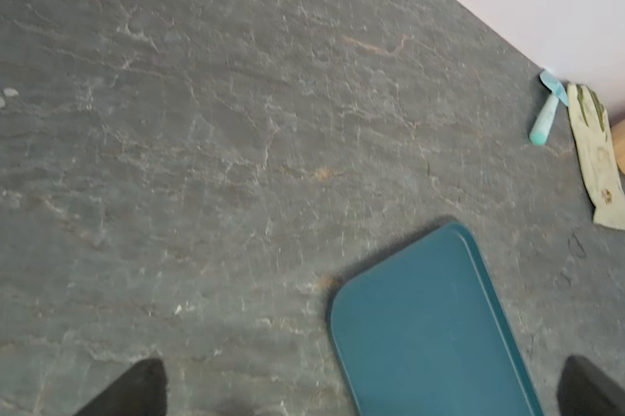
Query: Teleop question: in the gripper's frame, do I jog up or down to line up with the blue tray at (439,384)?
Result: You'd move down.
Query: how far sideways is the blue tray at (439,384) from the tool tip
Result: Approximately 8.9 centimetres to the right.
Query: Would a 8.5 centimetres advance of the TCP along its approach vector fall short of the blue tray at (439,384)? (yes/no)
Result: yes
